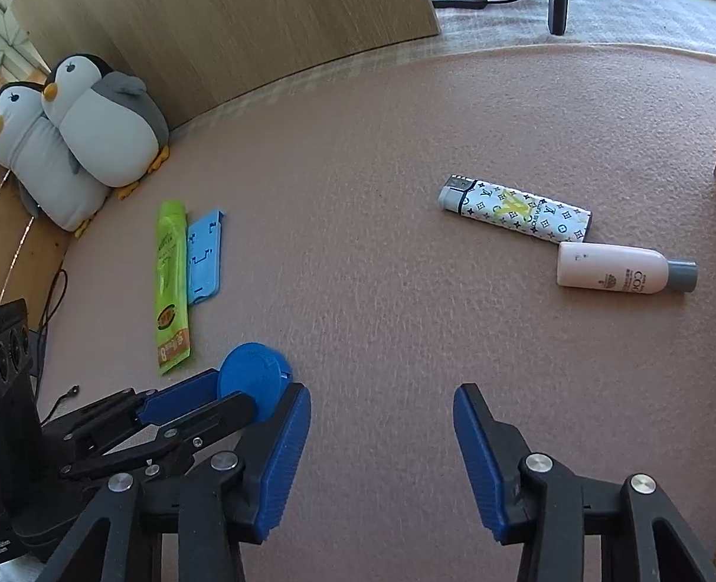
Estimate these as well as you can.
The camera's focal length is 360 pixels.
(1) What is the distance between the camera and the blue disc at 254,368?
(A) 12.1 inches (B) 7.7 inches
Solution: (B)
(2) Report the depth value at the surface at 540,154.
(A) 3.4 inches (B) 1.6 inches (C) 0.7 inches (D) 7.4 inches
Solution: (D)
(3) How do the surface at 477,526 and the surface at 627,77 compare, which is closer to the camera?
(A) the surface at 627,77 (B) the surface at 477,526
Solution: (B)
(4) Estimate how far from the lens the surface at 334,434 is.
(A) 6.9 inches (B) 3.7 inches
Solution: (A)
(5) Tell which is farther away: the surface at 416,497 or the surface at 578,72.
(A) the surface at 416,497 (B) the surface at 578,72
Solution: (B)
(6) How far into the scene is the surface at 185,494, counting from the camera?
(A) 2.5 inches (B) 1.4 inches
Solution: (A)
